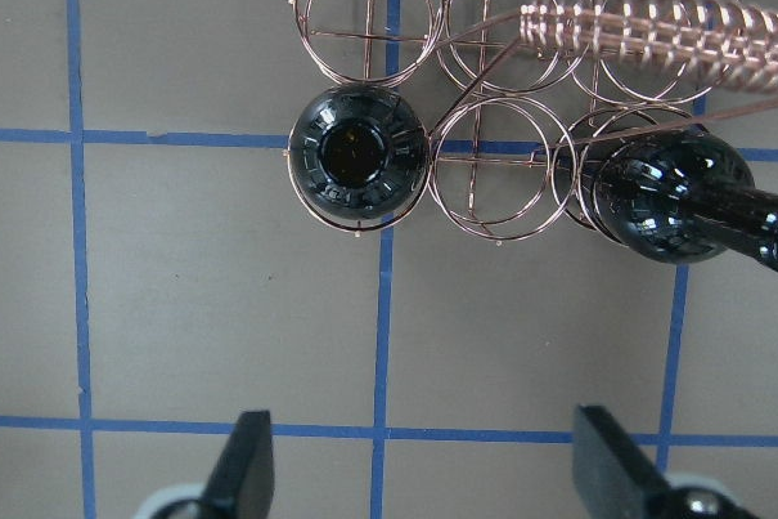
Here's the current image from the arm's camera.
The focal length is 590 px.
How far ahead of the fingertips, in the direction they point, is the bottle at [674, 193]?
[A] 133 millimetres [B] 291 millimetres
[A]
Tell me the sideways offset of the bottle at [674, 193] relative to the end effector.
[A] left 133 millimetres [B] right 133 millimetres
[B]
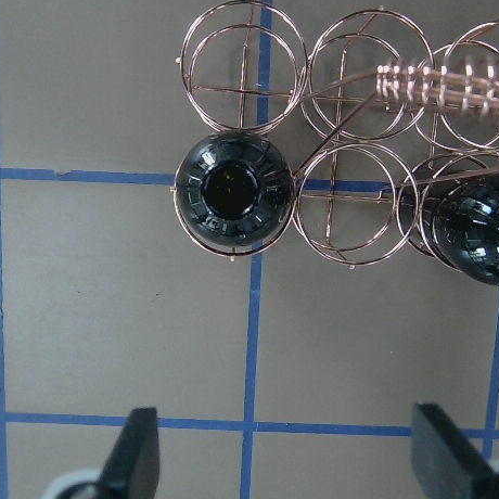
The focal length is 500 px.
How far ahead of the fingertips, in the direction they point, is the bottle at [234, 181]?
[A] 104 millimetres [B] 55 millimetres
[B]
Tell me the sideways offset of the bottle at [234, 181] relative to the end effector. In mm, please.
left 16 millimetres
